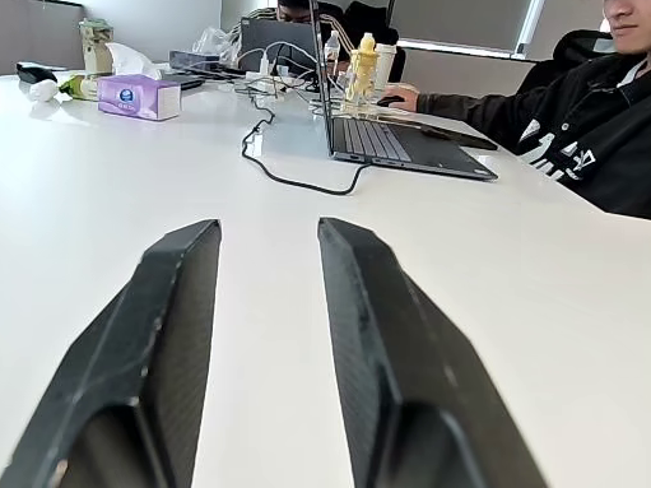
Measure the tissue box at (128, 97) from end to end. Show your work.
Physical size ≈ 15.7 cm
Endpoints: (97, 97), (181, 97)
Apparent size = 181 − 97 = 84 px
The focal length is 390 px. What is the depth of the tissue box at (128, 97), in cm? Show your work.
Depth = focal length × physical size ÷ apparent size = 390 × 15.7 ÷ 84 = 72.9 cm
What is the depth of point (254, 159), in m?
0.571
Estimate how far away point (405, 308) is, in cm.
6.3
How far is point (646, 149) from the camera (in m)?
0.633
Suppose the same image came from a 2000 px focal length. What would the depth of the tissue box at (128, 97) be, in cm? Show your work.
Depth = focal length × physical size ÷ apparent size = 2000 × 15.7 ÷ 84 = 373.8 cm
